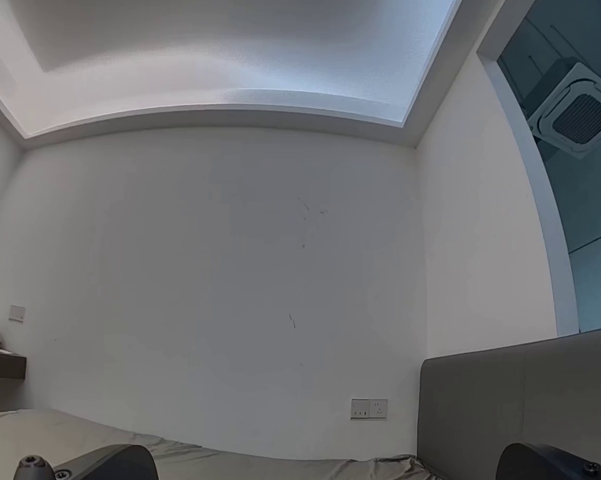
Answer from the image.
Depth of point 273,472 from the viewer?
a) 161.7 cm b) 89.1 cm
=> b
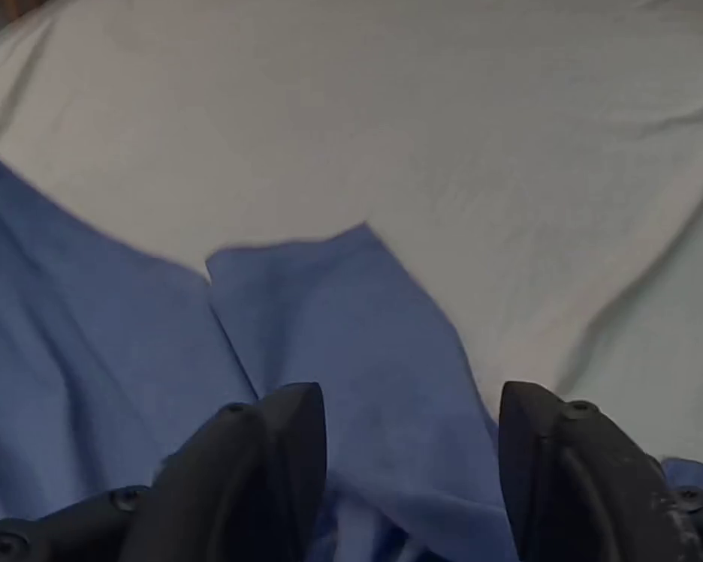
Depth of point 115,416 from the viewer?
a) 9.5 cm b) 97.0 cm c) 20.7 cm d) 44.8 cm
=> c
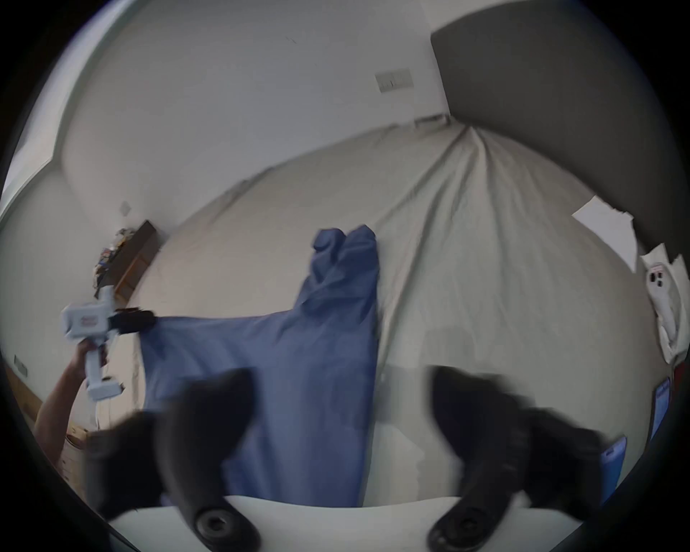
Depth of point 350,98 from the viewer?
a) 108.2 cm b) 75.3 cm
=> b
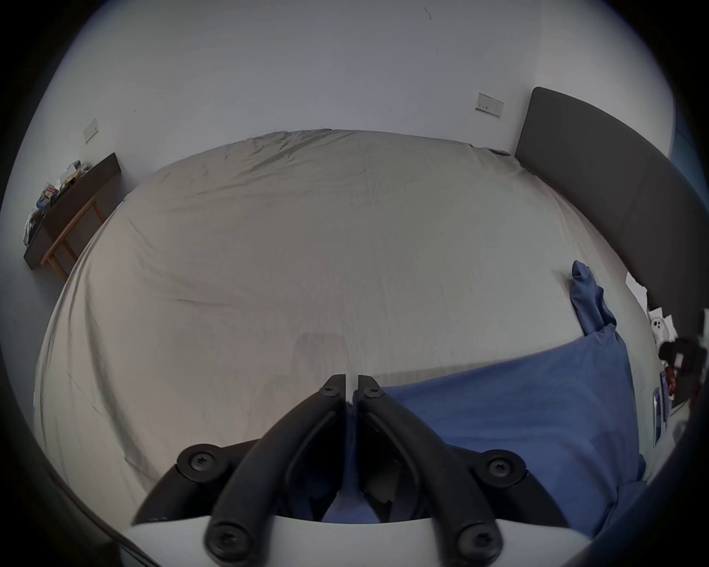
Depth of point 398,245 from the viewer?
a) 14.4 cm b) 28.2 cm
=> b
